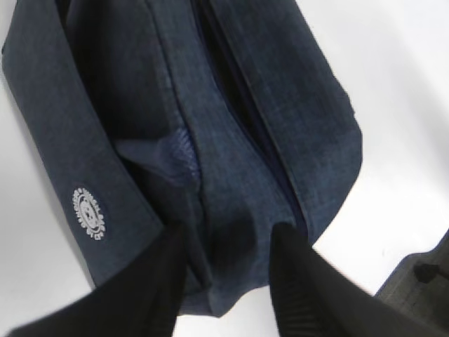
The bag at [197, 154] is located four centimetres from the end effector's fingertips.
